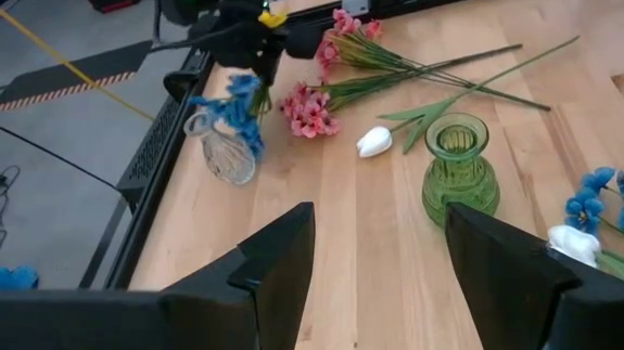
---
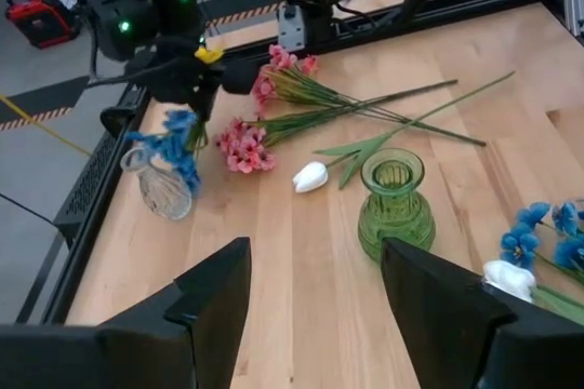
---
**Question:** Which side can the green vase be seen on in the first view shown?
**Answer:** right

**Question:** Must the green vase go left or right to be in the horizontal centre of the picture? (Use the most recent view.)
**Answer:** left

